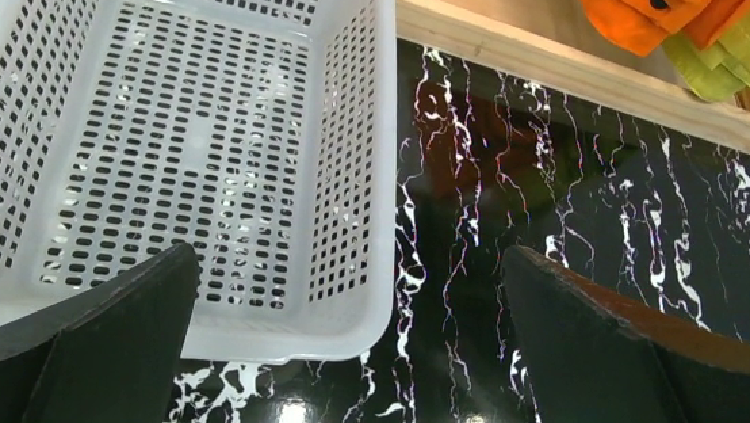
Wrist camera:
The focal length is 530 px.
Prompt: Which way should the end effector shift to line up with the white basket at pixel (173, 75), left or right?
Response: Should be left.

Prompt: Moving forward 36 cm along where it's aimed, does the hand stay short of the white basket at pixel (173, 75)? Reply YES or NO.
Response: NO.

